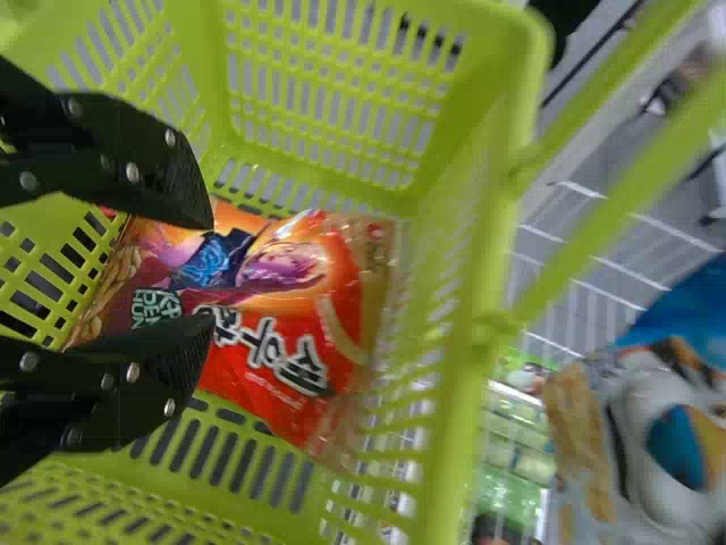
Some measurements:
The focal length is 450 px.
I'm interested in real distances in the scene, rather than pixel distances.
Determine the distance from the spot at (x=668, y=57) to the spot at (x=707, y=349).
=> 20.4 centimeters
Next, the distance between the spot at (x=28, y=366) and the spot at (x=656, y=402).
=> 37.2 centimeters
What is the distance between the spot at (x=655, y=383) and the spot at (x=681, y=487), measured point to point?
=> 7.1 centimeters
Of the spot at (x=681, y=487) and the spot at (x=521, y=370), which one is farther from the camera?
=> the spot at (x=521, y=370)
How far back from the lens is the spot at (x=28, y=366)?
=> 9.8 centimeters
How far into the scene is the spot at (x=656, y=402), counting from the camera?
=> 32.4 centimeters
Range to the spot at (x=655, y=383)?
=> 33.1 centimeters
